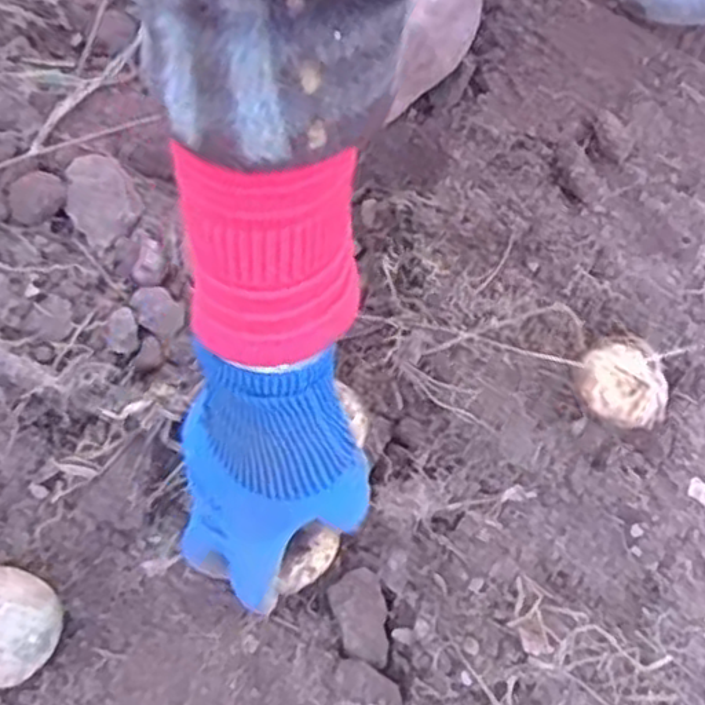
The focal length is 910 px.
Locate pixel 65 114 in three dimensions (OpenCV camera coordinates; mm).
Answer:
(-162, -134, 526)

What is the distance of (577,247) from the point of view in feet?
1.773

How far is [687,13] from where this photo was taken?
57.6cm

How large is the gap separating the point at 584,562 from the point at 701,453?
90 millimetres

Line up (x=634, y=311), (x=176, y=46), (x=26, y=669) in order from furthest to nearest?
(x=634, y=311)
(x=26, y=669)
(x=176, y=46)

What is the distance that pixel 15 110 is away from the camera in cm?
51.9

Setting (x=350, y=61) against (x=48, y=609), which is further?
(x=48, y=609)

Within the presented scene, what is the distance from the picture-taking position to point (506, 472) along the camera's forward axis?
50.5 centimetres

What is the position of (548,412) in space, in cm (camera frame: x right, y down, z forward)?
(11.3, 3.5, 51.8)

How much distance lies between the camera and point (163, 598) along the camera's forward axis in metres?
0.504

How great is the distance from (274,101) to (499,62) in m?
0.336

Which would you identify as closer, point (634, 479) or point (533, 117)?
point (634, 479)

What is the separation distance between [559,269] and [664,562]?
177 millimetres

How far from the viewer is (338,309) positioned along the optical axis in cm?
36.8

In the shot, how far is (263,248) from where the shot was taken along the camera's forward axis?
33.1 centimetres

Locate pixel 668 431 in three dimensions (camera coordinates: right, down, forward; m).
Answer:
(0.177, 0.044, 0.500)

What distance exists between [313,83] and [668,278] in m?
0.320

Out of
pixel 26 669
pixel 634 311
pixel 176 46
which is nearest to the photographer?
pixel 176 46

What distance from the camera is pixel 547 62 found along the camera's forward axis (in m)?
0.583

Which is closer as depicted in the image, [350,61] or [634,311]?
[350,61]

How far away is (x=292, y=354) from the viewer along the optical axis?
1.207 feet

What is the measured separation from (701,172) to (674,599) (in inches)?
10.17

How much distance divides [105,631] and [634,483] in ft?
0.988
